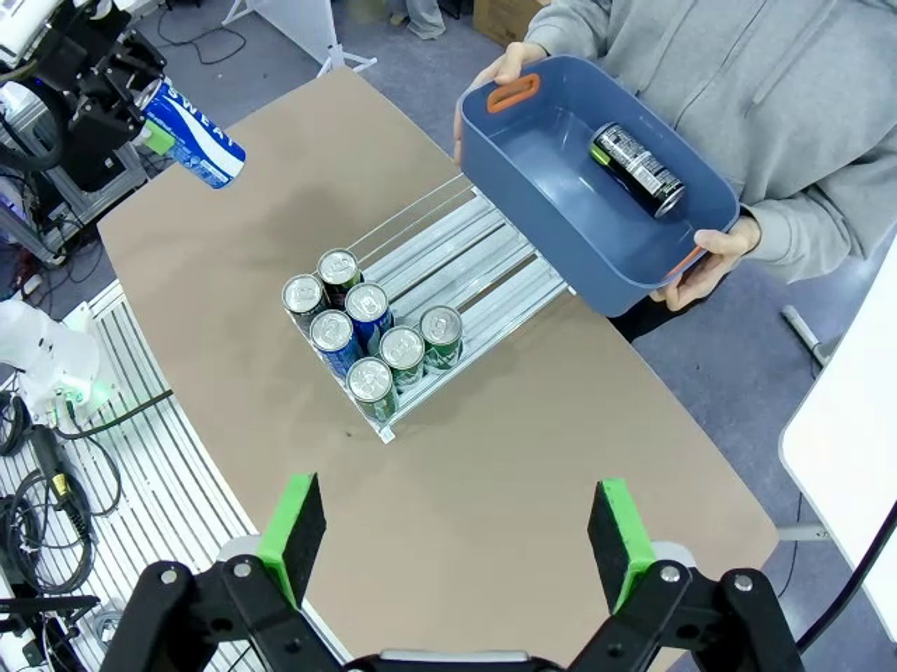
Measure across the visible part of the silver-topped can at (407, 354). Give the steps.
Actual span ≈ 4.5 cm
Edges: (388, 364), (423, 347)
Span in pixels = √((423 - 388)² + (364 - 347)²) = 39 px
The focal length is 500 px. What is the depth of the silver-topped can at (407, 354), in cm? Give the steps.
Distance from the camera = focal length × actual span / span in pixels = 500 × 4.5 / 39 = 57.7 cm
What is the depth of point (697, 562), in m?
0.640
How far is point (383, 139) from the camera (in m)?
0.845
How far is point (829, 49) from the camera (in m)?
0.350
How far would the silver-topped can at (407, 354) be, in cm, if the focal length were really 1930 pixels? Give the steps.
Distance from the camera = focal length × actual span / span in pixels = 1930 × 4.5 / 39 = 222.7 cm
